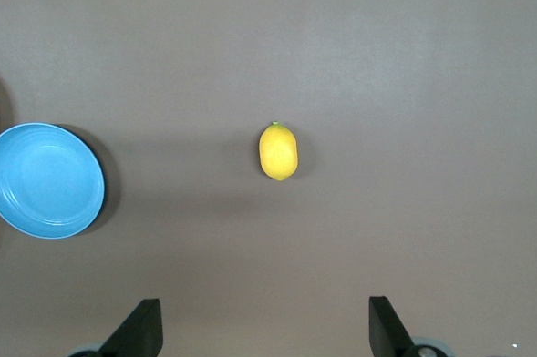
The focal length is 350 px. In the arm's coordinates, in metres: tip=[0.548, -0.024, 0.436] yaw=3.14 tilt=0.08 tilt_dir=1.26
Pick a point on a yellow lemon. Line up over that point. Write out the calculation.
Yellow lemon: pixel (279, 151)
Spot straight below the gripper: (286, 163)
Offset right in the picture ~ -0.009 m
Offset up in the picture ~ 0.018 m
Picture right, in the arm's axes = (cos(yaw), sin(yaw)) = (cos(3.14), sin(3.14)) = (-1.000, 0.002)
Picture up, in the arm's axes = (-sin(yaw), cos(yaw)) = (-0.002, -1.000)
Move = offset right * picture right + offset up * picture up = -0.009 * (-1.000, 0.002) + 0.018 * (-0.002, -1.000) = (0.009, -0.018) m
New position = tip + move = (0.548, -0.024) + (0.009, -0.018) = (0.557, -0.042) m
Distance to move = sqrt(0.009**2 + (-0.018)**2) = 0.02012 m
Lined up to begin with (within 0.02 m)? 0.02012 >= 0.02, so no
